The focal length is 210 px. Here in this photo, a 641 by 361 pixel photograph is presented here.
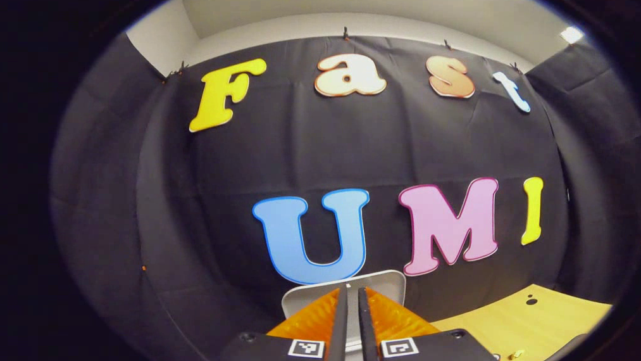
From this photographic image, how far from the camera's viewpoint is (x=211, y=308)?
0.524 meters

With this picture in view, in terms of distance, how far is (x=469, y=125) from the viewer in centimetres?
53.2

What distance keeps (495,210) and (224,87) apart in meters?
1.112

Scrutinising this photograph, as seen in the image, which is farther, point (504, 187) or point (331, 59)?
point (331, 59)

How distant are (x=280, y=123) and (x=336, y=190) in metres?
0.293

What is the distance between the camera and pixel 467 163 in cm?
52.0

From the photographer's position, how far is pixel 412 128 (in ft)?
1.857

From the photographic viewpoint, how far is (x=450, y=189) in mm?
521

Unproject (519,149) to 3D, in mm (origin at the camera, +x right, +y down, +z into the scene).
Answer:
(734, -159, 478)

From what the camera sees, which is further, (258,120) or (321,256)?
(258,120)

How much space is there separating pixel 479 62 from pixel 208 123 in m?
1.163

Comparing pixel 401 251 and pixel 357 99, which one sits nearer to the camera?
pixel 401 251

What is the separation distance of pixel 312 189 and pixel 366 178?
0.155 m

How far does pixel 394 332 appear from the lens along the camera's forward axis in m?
0.057

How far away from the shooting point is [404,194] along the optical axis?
540mm

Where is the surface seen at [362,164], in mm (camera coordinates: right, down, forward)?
(118, -51, 567)

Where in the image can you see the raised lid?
(352, 287)

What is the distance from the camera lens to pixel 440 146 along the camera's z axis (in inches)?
21.43
